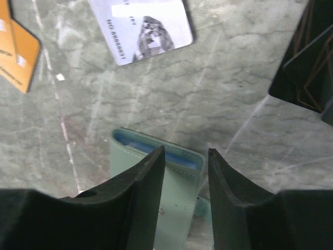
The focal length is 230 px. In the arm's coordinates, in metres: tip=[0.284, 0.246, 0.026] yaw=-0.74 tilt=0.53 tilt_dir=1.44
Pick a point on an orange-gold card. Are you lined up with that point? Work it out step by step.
Orange-gold card: at (1, 42)
Where the gripper would land: (193, 140)
Error right in the image: about -0.156 m
Error up in the image: about 0.063 m
Image right, in the arm's axes = (cos(yaw), sin(yaw)) = (cos(-0.74), sin(-0.74)) = (0.738, -0.674)
Image up, in the arm's axes = (-sin(yaw), cos(yaw)) = (0.674, 0.738)
Move = error right * image right + error up * image up = -0.156 * (0.738, -0.674) + 0.063 * (0.674, 0.738) = (-0.073, 0.152) m
Target = tip + move = (0.284, 0.246) + (-0.073, 0.152) = (0.211, 0.398) m
Length of the move = sqrt((-0.073)^2 + 0.152^2) = 0.169 m
Lined up (within 0.02 m)? 0.169 >= 0.02, so no
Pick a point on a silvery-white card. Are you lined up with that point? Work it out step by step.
Silvery-white card: at (143, 26)
Where the gripper would land: (193, 140)
Error right in the image: about -0.029 m
Error up in the image: about 0.075 m
Image right, in the arm's axes = (cos(yaw), sin(yaw)) = (cos(-0.74), sin(-0.74)) = (0.738, -0.674)
Image up, in the arm's axes = (-sin(yaw), cos(yaw)) = (0.674, 0.738)
Move = error right * image right + error up * image up = -0.029 * (0.738, -0.674) + 0.075 * (0.674, 0.738) = (0.029, 0.075) m
Target = tip + move = (0.284, 0.246) + (0.029, 0.075) = (0.313, 0.321) m
Length of the move = sqrt(0.029^2 + 0.075^2) = 0.080 m
Lined up (within 0.02 m)? 0.080 >= 0.02, so no
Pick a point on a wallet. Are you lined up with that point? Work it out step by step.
Wallet: at (169, 203)
Where the gripper would land: (193, 140)
Error right in the image: about -0.013 m
Error up in the image: about -0.048 m
Image right, in the arm's axes = (cos(yaw), sin(yaw)) = (cos(-0.74), sin(-0.74)) = (0.738, -0.674)
Image up, in the arm's axes = (-sin(yaw), cos(yaw)) = (0.674, 0.738)
Move = error right * image right + error up * image up = -0.013 * (0.738, -0.674) + (-0.048) * (0.674, 0.738) = (-0.042, -0.027) m
Target = tip + move = (0.284, 0.246) + (-0.042, -0.027) = (0.242, 0.219) m
Length of the move = sqrt((-0.042)^2 + (-0.027)^2) = 0.050 m
Lined up (within 0.02 m)? 0.050 >= 0.02, so no
